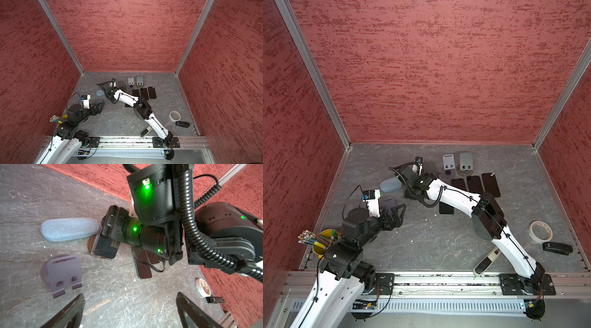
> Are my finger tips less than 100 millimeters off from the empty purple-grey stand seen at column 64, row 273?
nope
